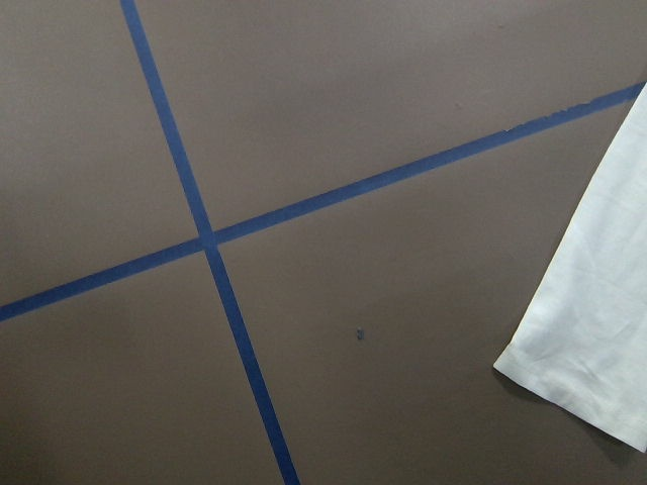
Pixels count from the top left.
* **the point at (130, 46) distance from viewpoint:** 34.2 cm
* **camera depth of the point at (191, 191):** 33.6 cm
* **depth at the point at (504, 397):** 33.3 cm
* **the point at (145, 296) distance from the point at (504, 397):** 26.4 cm
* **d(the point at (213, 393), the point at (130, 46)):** 25.6 cm
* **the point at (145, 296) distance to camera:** 33.0 cm
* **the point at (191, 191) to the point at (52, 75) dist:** 13.3 cm
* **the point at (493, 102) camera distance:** 34.7 cm
